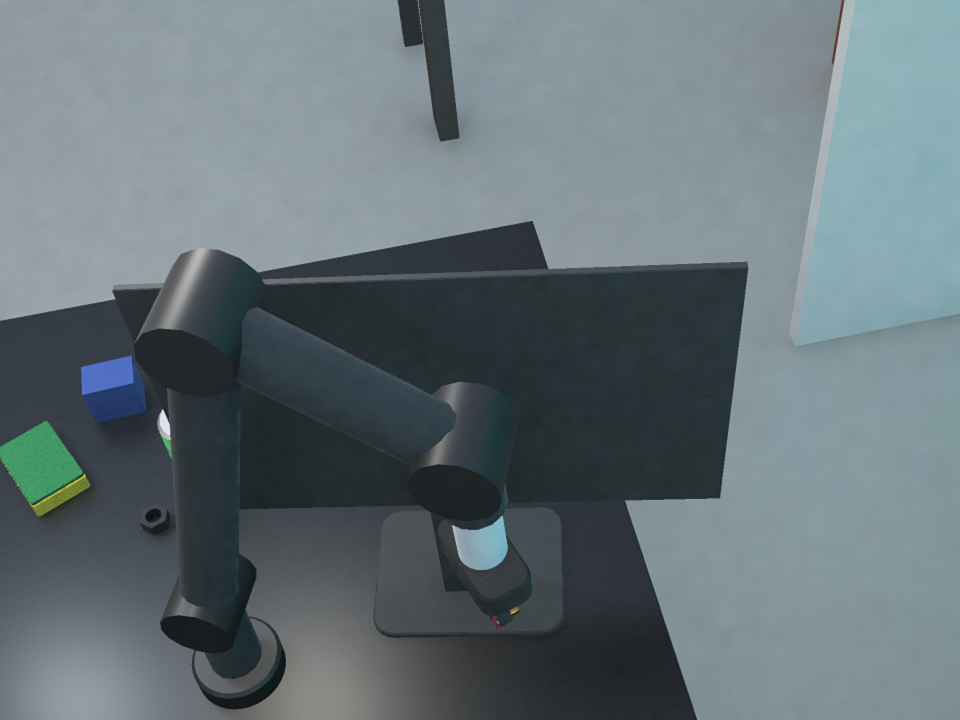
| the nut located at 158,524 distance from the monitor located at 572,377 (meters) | 0.62 |
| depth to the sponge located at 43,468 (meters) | 1.57 |
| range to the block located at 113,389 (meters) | 1.61 |
